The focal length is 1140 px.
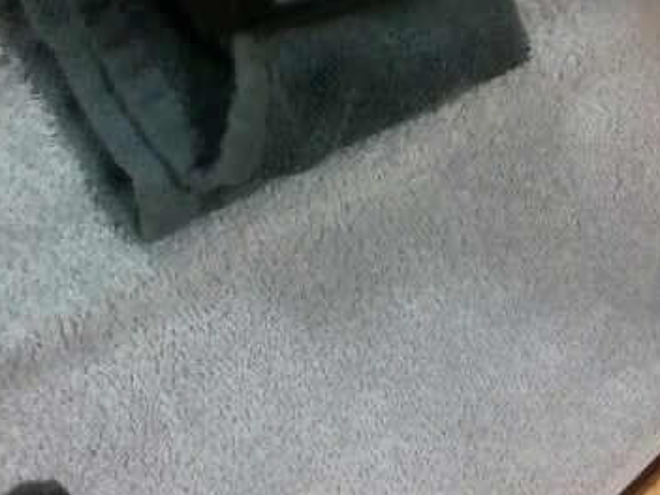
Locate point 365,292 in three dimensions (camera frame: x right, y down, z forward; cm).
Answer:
(1.1, 1.3, 34.1)

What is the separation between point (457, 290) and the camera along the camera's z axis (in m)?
0.360

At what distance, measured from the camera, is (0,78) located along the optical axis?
0.950 ft

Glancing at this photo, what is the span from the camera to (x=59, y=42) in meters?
0.292

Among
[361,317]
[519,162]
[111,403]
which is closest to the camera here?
[111,403]

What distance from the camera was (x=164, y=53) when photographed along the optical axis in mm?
301

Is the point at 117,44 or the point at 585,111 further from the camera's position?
the point at 585,111

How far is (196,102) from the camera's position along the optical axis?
11.79 inches

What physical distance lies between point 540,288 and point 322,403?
9.5cm

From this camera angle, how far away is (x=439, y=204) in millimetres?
362

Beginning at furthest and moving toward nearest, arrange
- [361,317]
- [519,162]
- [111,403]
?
[519,162]
[361,317]
[111,403]

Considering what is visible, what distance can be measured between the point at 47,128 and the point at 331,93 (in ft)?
0.253

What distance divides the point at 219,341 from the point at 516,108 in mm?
140

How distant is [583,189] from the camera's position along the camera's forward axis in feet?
1.307

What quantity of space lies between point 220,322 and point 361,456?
5.9 cm

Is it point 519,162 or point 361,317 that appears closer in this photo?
point 361,317

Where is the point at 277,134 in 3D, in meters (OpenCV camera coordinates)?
(-0.014, -0.029, 0.298)

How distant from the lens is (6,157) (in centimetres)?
28.7

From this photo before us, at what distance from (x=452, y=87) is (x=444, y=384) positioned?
9.1cm

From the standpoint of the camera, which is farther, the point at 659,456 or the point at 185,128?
the point at 659,456

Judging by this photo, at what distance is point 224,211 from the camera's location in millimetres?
318

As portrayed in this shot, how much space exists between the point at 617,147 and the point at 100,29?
200 mm

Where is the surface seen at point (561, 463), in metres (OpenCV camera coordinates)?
(0.076, 0.071, 0.374)
